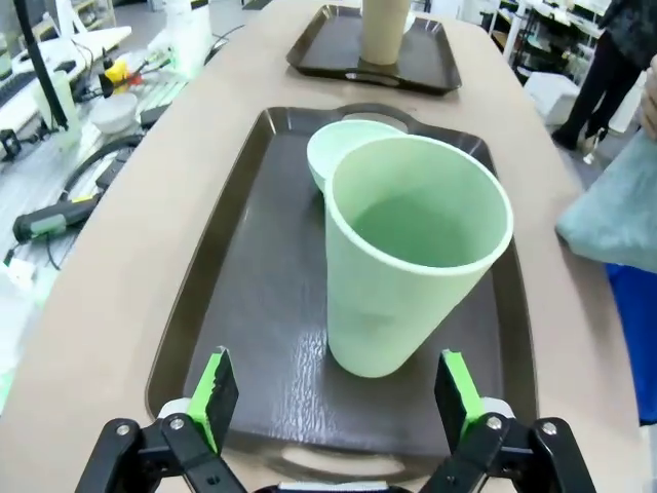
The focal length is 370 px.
Would point (216, 285) be farther from the viewpoint than the pale green tumbler at pixel (411, 267)?
yes
What is the true 3D distance from the pale green tumbler at pixel (411, 267) to point (208, 131)? Roughly is fine.
16 inches
Depth estimate for point (149, 404), please. Roughly is fine.
9 inches
nearer the camera? point (143, 301) or point (208, 131)
point (143, 301)
What's the range from the camera to point (335, 312)? Roughly is fine.
8 inches
From this vantage point, how far off is point (549, 17)? Roughly is fine.
79 inches
